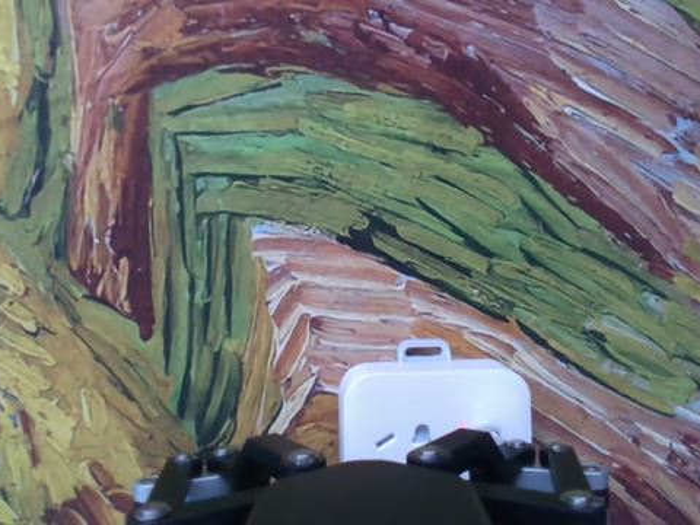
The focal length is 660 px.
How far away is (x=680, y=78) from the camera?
282 millimetres

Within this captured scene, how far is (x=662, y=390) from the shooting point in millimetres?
283

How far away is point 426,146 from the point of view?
27.3 cm

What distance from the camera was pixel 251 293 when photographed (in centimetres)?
26.9

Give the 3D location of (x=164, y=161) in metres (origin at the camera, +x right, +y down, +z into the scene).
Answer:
(-0.074, -0.040, 0.266)

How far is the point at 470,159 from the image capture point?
275 mm

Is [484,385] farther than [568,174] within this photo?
No

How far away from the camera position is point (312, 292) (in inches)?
10.66

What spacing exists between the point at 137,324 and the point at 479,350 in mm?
139

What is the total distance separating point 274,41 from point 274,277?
96mm

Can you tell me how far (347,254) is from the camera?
272 millimetres

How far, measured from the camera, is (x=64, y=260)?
0.864 feet

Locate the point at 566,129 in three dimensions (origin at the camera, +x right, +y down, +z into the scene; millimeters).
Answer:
(92, -57, 277)

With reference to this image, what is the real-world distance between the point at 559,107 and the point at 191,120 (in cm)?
15.3

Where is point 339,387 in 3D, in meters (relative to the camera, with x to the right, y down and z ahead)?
(-0.004, 0.051, 0.272)

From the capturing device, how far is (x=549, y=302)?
10.97 inches

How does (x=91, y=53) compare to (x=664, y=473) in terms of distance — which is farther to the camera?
(x=664, y=473)

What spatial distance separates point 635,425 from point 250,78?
219mm

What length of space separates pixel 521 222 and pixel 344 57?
0.10 meters

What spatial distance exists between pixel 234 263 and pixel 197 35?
0.301ft
